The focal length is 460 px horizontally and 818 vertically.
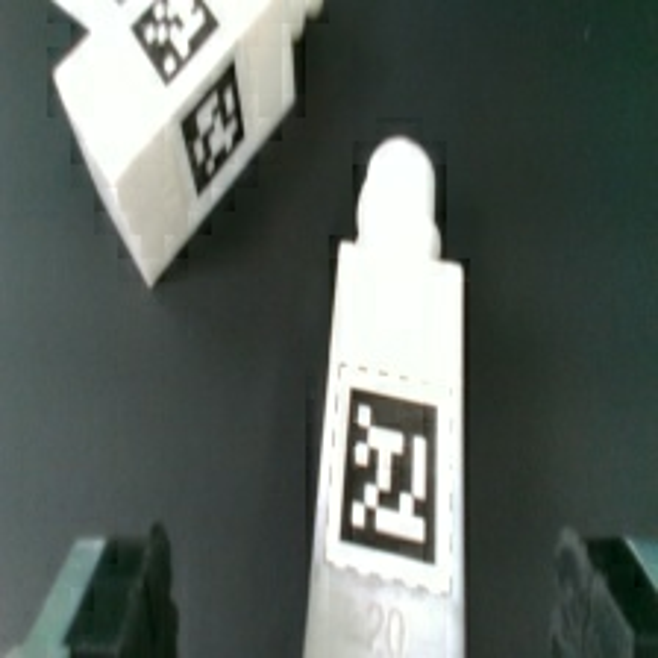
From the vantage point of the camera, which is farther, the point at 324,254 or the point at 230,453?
the point at 324,254

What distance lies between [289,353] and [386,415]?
1.97 inches

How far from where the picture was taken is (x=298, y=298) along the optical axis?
0.491 ft

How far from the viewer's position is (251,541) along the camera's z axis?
0.410ft

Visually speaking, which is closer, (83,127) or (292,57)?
(83,127)

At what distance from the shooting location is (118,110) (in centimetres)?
13.4

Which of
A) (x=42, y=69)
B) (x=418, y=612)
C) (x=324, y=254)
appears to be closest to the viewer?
(x=418, y=612)

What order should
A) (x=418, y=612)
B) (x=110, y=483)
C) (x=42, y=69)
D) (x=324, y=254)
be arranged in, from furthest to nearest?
(x=42, y=69) > (x=324, y=254) > (x=110, y=483) > (x=418, y=612)

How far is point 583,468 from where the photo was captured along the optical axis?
133 mm

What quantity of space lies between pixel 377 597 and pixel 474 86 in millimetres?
129

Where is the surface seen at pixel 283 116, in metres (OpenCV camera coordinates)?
(-0.019, -0.044, 0.173)

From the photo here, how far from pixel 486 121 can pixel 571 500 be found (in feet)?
0.271

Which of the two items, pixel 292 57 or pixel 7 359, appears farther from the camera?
pixel 292 57

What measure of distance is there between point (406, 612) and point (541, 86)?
0.139 metres

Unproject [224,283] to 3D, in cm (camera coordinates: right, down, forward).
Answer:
(-3.6, -0.7, 15.1)

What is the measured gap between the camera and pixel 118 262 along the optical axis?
6.03 inches

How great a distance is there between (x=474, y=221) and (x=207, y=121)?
0.297ft

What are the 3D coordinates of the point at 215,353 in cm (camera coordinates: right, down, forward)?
(-3.6, 0.5, 14.3)

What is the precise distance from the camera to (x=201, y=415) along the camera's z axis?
0.137 metres

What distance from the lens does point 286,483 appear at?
13.0 centimetres

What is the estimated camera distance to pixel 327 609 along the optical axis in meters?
0.089

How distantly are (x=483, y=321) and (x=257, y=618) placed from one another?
0.084m

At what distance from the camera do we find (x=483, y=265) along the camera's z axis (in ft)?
0.504
